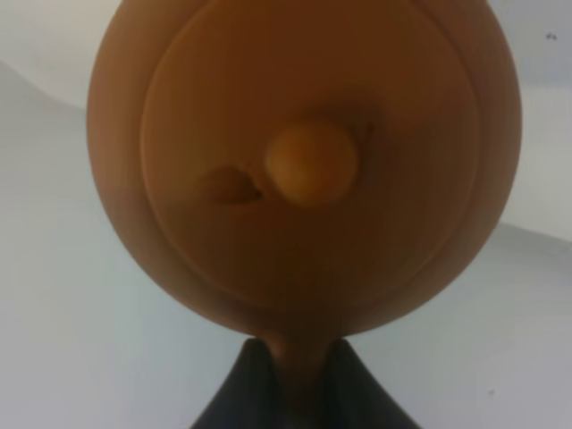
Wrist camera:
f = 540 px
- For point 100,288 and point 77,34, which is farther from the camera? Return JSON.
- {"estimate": "point 100,288"}
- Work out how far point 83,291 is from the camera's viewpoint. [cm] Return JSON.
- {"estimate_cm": 45.8}
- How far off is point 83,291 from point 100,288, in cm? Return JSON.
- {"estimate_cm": 1.4}
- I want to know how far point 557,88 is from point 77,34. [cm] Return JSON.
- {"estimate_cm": 30.1}
